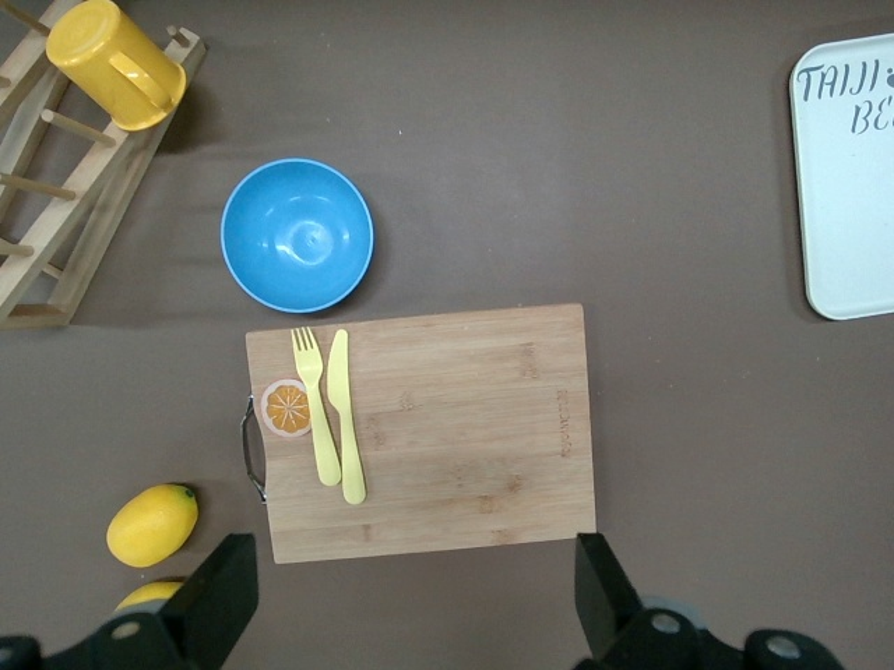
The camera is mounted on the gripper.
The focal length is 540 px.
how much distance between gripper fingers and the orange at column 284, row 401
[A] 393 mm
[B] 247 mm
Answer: A
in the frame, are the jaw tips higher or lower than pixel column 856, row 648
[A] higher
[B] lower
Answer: A
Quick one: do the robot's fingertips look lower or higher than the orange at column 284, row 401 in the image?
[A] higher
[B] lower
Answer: B
